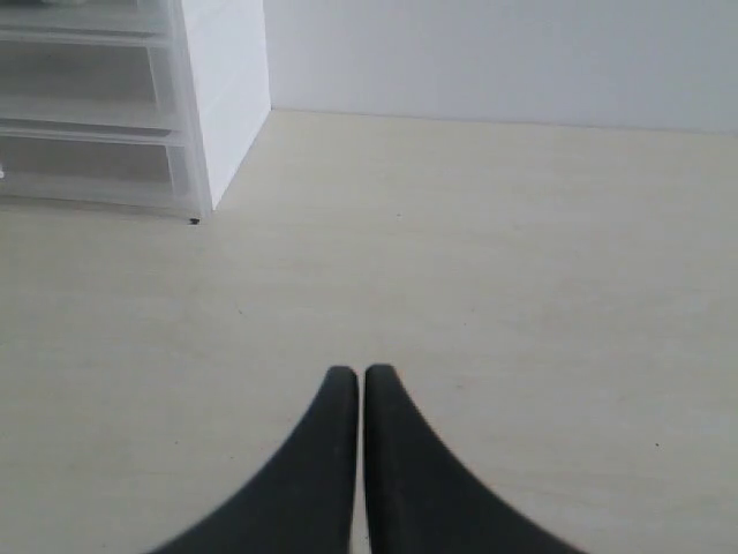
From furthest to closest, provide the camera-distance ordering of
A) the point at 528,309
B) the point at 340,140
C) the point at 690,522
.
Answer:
the point at 340,140
the point at 528,309
the point at 690,522

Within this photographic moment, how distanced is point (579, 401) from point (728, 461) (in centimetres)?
7.8

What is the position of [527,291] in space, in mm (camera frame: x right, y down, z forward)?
(115, 27, 411)

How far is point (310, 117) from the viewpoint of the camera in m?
0.644

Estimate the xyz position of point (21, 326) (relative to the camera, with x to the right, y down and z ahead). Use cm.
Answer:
(-22.0, 4.5, 36.4)

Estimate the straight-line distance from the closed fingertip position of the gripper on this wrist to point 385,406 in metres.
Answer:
0.025

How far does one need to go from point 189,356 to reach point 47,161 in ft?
0.745

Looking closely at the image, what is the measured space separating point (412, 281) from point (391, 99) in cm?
30.0

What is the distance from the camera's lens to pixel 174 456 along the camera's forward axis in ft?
0.963

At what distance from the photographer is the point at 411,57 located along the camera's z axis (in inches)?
24.13

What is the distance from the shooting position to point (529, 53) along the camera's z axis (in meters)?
0.602

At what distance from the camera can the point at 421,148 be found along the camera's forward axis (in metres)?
0.594

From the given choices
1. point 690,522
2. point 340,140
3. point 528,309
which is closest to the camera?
point 690,522

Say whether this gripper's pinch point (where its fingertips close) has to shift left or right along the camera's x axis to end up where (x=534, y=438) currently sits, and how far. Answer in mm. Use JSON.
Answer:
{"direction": "right", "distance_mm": 91}

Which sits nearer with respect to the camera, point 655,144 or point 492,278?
point 492,278

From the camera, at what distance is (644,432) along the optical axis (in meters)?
0.316

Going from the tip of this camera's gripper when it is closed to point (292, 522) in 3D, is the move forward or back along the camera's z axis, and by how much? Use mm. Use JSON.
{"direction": "back", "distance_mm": 56}

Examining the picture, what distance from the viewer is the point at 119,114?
431 millimetres

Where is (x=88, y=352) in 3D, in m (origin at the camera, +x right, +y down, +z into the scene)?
(-0.170, 0.059, 0.348)

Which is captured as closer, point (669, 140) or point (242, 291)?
point (242, 291)

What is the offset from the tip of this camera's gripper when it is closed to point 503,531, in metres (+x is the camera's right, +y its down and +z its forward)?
(0.015, -0.001, -0.057)

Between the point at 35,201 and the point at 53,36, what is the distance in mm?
148

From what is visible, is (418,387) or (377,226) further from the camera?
(377,226)

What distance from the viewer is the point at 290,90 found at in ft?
2.123

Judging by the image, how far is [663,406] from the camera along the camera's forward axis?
331 mm

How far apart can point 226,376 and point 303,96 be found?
0.402 m

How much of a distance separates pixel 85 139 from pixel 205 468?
28.5cm
